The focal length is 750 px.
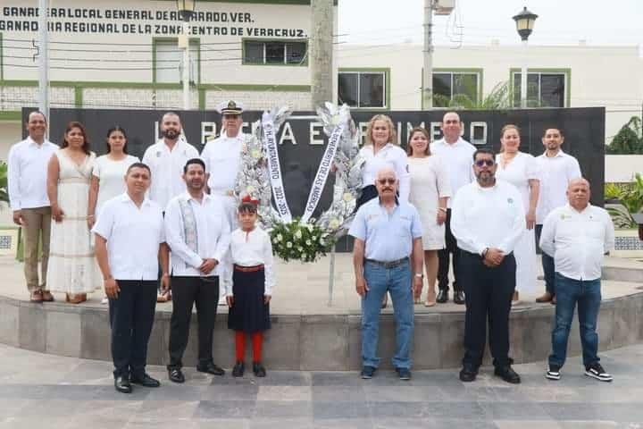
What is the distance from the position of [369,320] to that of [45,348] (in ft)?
9.98

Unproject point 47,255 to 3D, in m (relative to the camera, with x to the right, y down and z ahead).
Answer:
(-2.54, 0.38, 6.94)

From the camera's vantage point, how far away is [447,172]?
6770mm

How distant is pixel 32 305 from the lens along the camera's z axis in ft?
22.4

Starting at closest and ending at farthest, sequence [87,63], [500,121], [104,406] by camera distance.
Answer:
[104,406] < [500,121] < [87,63]

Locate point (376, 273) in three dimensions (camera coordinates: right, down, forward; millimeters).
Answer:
(430, 458, 5848)

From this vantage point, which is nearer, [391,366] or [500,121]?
[391,366]

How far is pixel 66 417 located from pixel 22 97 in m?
16.6

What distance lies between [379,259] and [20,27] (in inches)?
689

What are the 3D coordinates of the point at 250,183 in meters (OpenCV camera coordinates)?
(-0.63, -0.28, 6.67)

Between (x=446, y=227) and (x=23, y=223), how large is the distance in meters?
3.86

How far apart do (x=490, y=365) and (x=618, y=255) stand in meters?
5.82

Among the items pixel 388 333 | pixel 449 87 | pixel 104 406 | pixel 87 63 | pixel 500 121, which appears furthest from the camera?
pixel 449 87

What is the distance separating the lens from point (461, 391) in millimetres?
5730

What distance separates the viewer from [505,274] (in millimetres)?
5824

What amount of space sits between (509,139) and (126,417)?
4004 mm

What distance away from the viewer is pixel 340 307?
21.7ft

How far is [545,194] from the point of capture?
727cm

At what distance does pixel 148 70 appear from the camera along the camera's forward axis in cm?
2053

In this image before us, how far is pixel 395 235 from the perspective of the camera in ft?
19.0

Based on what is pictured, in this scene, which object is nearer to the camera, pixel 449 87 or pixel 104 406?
pixel 104 406

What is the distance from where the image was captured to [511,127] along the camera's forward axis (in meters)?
6.76

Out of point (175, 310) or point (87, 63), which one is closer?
point (175, 310)
